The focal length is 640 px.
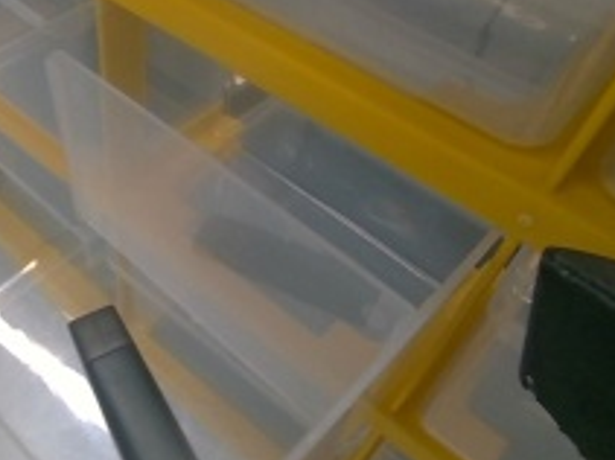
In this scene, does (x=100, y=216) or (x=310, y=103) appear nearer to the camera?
(x=310, y=103)

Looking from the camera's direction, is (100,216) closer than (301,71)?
No

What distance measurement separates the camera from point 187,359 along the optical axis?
0.28 metres

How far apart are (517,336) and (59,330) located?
0.786ft

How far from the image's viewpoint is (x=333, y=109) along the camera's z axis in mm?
138

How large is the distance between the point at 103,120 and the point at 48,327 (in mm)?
188

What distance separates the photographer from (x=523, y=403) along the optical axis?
163 mm

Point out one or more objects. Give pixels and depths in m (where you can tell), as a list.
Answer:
- dark USB stick [138,411]: 0.172 m
- clear drawer [48,321]

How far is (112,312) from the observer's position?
0.618 ft

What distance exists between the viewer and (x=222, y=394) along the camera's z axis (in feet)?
0.92

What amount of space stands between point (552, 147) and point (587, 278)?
0.04 metres

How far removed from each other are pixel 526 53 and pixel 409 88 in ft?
0.08

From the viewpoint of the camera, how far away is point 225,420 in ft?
0.92

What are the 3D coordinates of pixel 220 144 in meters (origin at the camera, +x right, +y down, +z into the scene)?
(-0.036, -0.035, 0.258)

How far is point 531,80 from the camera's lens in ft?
0.40

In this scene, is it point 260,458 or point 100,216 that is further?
point 260,458

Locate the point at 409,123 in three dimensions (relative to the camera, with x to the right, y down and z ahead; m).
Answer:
(0.019, -0.021, 0.131)

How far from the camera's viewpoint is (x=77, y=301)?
0.31m
